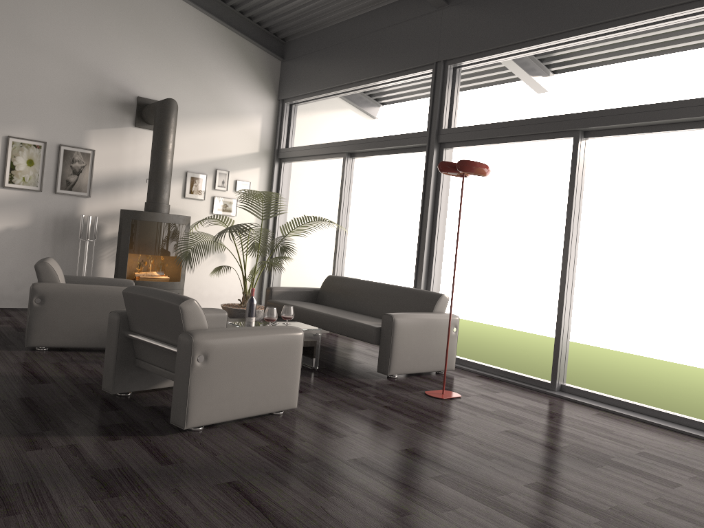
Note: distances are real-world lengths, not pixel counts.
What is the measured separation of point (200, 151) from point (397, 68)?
298cm

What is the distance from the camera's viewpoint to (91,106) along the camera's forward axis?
24.0 ft

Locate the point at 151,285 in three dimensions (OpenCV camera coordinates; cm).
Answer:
(-235, 53, 715)

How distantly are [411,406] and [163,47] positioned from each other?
582cm

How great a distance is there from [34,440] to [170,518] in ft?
3.55

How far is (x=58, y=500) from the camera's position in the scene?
7.73 ft

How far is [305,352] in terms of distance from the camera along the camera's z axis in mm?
5218

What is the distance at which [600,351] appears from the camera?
25.9 feet

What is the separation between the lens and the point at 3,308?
683 centimetres

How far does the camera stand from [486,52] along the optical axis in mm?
5906

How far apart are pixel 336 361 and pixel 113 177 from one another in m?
3.90

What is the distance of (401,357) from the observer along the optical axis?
510 centimetres

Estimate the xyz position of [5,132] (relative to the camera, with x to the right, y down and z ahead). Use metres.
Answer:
(-3.86, -1.20, 6.77)

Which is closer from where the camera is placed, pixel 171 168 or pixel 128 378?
pixel 128 378

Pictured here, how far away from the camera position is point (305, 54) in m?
8.39

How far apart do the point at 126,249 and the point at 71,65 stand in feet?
7.43

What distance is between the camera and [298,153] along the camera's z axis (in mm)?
8413

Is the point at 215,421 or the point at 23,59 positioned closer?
the point at 215,421

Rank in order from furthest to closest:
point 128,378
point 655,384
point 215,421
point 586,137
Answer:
point 655,384, point 586,137, point 128,378, point 215,421

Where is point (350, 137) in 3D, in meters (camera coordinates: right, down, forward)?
(-0.03, -1.65, 9.74)

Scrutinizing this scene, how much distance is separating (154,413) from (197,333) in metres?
0.67

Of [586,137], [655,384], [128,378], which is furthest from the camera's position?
[655,384]
